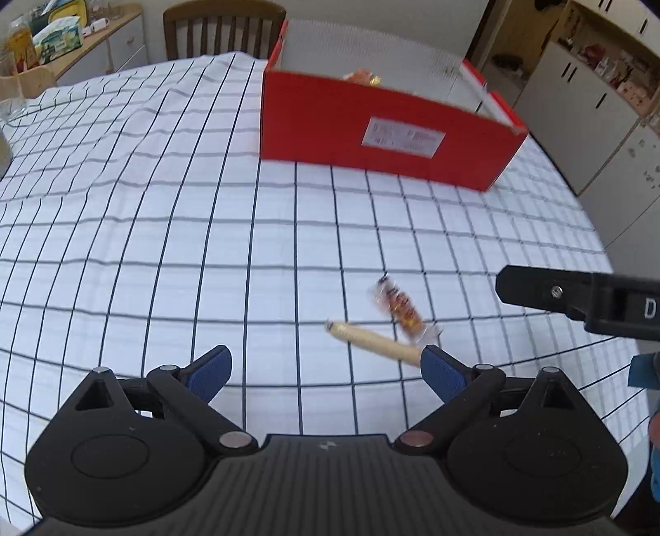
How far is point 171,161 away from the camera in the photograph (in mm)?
283

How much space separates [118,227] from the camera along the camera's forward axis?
0.233 m

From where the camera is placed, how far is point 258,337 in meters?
0.213

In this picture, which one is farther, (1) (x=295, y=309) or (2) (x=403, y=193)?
(2) (x=403, y=193)

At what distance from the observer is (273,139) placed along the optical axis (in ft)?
0.912

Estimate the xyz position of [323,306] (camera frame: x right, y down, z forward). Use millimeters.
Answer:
(-2, 24, 233)

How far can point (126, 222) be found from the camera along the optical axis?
23.8cm

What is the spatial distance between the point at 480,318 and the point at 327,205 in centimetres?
17.6

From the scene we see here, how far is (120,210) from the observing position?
0.242 meters

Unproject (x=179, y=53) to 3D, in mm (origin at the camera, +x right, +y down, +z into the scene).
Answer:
(-539, -810, 816)

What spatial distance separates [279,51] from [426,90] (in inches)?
10.41

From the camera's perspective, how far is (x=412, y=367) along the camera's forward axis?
0.723 ft

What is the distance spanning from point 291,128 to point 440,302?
20.9cm

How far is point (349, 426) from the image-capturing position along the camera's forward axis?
0.192 metres

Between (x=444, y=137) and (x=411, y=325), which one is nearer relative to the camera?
(x=411, y=325)

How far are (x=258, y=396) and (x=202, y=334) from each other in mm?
59

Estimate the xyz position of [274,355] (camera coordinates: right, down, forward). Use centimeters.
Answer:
(-3.6, 5.6, 20.8)

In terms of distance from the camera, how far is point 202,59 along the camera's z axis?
15.74 inches

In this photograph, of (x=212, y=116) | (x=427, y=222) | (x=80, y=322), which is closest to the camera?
(x=80, y=322)

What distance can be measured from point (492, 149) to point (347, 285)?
21.8 cm

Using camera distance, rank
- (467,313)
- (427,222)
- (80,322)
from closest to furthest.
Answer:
(80,322) < (467,313) < (427,222)

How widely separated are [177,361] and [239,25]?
110.2 cm

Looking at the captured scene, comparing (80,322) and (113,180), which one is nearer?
(80,322)
